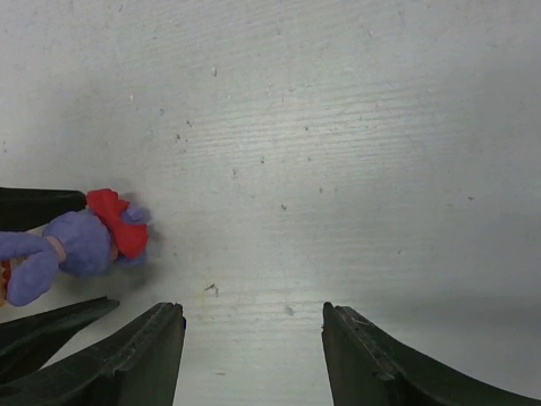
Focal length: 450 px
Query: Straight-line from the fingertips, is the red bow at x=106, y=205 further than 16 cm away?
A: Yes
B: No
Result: B: No
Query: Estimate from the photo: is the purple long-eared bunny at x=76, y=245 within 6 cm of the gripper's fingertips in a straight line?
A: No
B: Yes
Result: A: No
